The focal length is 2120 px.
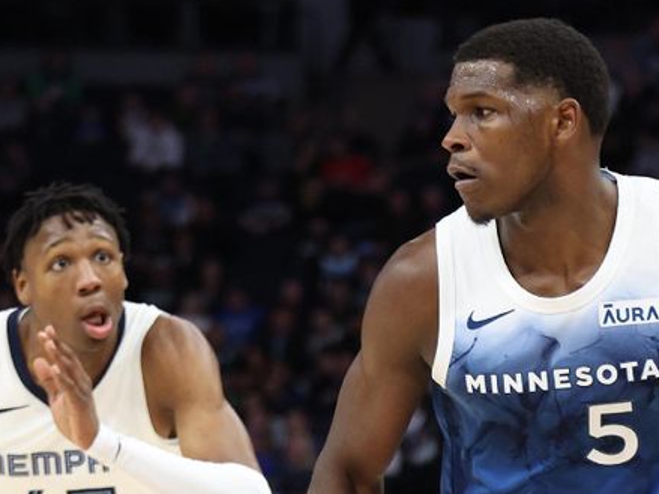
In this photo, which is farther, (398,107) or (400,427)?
(398,107)

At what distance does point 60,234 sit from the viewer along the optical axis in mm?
5839

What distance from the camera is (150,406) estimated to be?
5.96 meters

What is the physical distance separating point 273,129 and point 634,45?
3.54 meters

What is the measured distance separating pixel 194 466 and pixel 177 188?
41.0ft

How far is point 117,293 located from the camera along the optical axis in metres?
5.85

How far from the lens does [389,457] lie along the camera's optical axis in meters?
4.73

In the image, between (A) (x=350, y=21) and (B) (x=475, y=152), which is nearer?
(B) (x=475, y=152)

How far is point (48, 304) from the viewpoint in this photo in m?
5.85

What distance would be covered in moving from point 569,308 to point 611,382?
0.62 feet

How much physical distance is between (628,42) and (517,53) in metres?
15.9

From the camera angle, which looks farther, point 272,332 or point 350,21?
point 350,21

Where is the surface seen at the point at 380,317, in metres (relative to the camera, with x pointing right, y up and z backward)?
(0.11, -0.16, -4.69)

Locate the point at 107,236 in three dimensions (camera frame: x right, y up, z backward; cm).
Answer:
(-61, 3, -589)

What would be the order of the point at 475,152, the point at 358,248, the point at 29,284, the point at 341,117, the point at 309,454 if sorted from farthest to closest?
the point at 341,117 → the point at 358,248 → the point at 309,454 → the point at 29,284 → the point at 475,152

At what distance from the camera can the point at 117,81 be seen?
20.8 meters

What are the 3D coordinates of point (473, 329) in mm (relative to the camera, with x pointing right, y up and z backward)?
(314, -180, -4634)

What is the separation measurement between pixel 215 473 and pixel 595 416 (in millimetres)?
1325

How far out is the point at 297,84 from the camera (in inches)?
836

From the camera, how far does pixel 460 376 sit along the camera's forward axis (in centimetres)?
462

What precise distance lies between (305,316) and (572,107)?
11789 millimetres

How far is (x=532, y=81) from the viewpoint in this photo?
4.55 meters

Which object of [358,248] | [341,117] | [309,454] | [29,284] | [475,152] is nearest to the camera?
[475,152]
